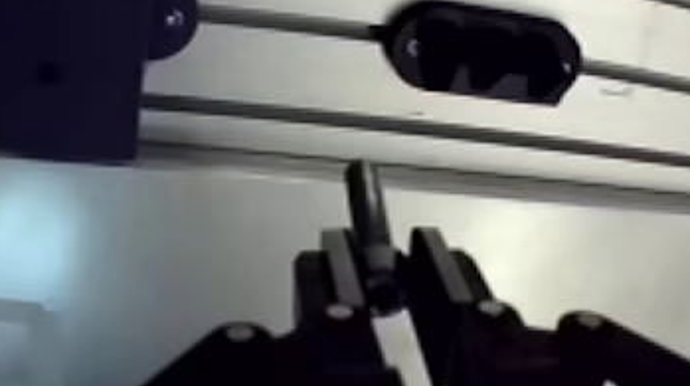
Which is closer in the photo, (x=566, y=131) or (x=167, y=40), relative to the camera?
(x=167, y=40)

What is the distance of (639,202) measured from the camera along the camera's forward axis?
0.449 m

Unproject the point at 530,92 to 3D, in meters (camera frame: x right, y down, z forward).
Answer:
(0.091, -0.048, 0.359)

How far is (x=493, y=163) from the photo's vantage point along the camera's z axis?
42.2cm

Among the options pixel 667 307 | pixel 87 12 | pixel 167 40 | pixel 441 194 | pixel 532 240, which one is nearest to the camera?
pixel 87 12

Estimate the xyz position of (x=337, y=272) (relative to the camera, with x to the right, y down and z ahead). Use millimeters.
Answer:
(-2, 16, 156)

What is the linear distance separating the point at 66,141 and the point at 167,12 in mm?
78

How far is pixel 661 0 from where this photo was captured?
37.5 centimetres

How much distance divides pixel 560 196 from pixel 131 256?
9.78 inches

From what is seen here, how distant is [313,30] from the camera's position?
36.0 centimetres

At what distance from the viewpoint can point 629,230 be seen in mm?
456

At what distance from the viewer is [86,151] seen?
292 millimetres

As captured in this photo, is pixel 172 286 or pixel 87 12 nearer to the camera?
pixel 87 12

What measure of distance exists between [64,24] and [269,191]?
0.162 metres

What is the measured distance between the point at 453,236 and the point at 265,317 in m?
0.122

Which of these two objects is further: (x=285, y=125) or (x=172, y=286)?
(x=172, y=286)

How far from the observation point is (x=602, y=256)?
0.467 meters

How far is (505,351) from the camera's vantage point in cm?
12.5

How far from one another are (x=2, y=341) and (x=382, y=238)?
34.3cm

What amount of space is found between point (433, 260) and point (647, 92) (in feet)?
0.985

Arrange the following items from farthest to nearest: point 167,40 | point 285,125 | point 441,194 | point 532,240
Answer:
point 532,240
point 441,194
point 285,125
point 167,40

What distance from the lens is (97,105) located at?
0.925ft

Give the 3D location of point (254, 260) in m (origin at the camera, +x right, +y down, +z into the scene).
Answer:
(-0.051, 0.038, 0.424)
